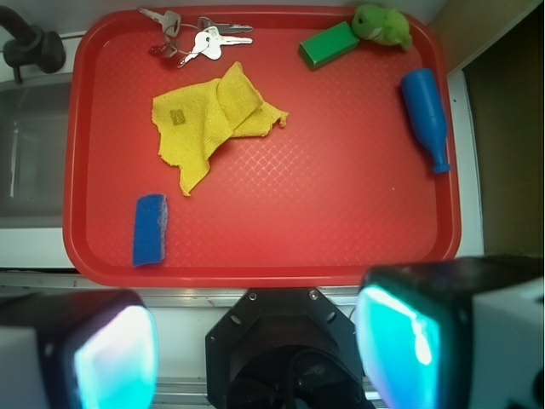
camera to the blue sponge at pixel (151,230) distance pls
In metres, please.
0.29 m
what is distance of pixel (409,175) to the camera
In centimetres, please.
32 cm
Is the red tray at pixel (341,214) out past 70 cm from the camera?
no
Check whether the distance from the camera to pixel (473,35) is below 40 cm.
yes
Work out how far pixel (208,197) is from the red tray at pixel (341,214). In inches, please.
6 in
